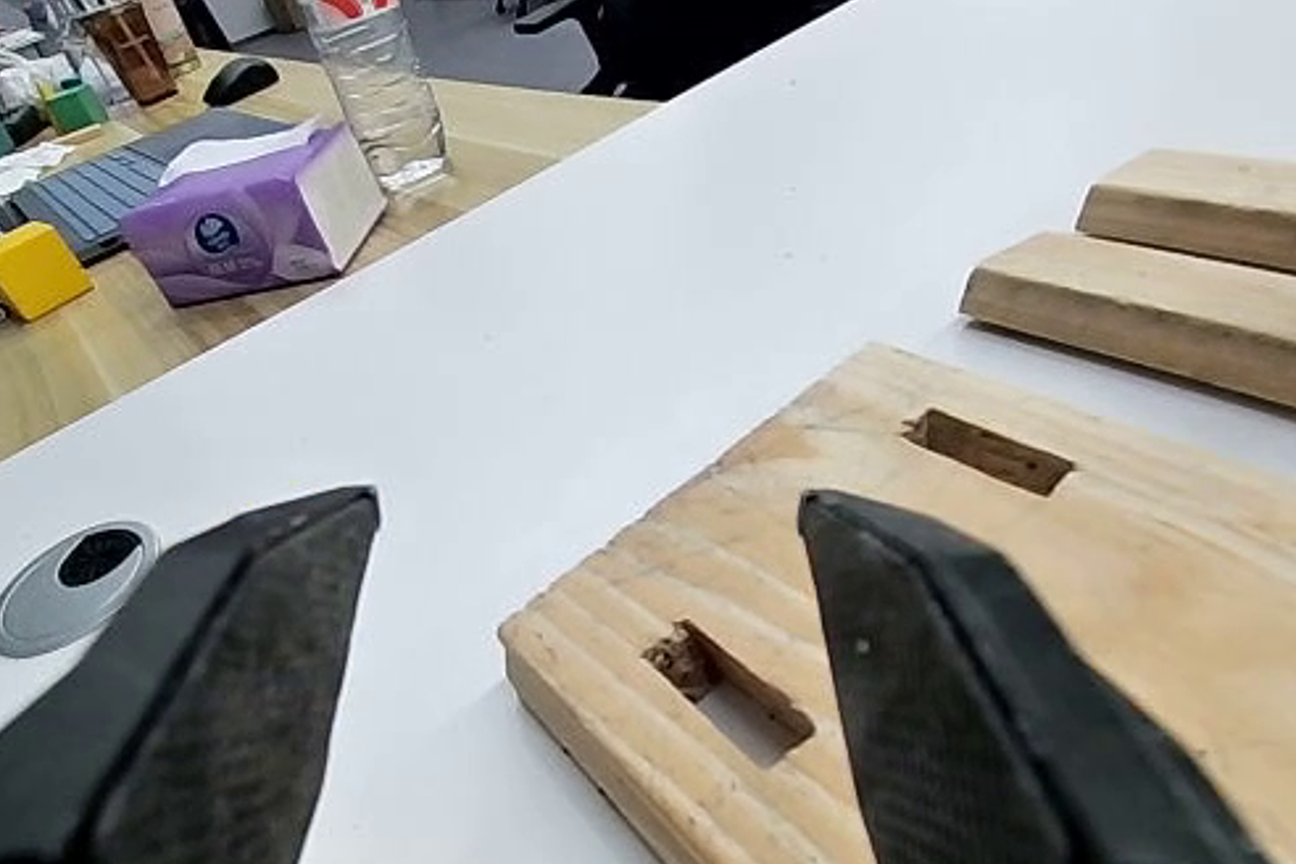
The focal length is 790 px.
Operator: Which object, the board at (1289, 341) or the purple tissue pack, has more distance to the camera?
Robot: purple tissue pack
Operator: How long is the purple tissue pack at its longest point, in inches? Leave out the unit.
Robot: 5.6
